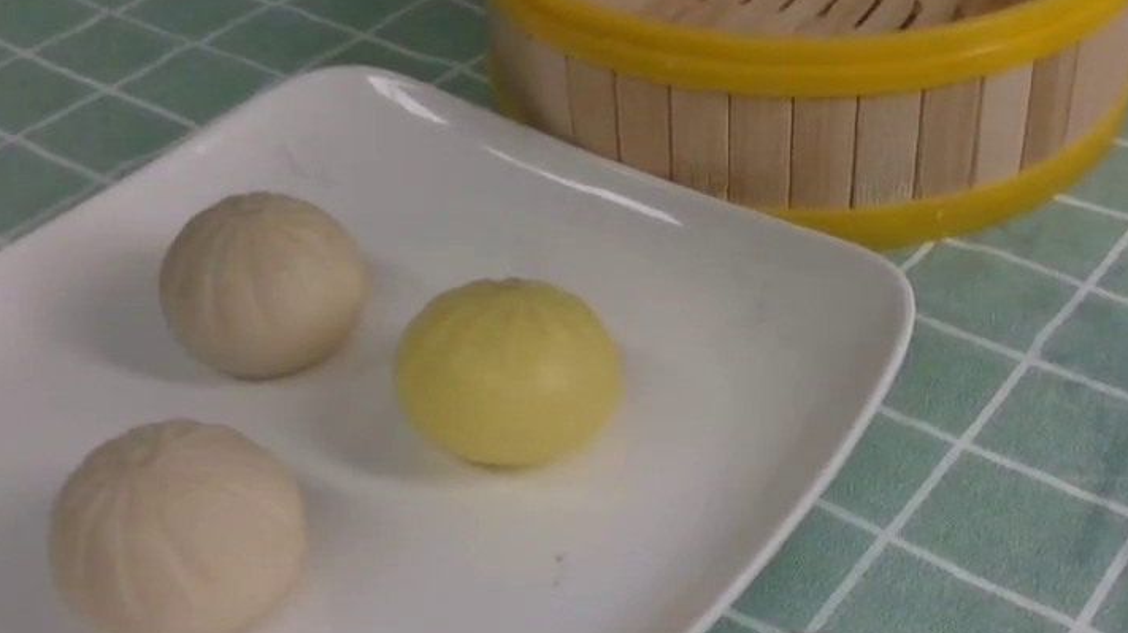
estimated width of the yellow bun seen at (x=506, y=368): 5 cm.
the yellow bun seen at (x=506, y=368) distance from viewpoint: 34 cm.
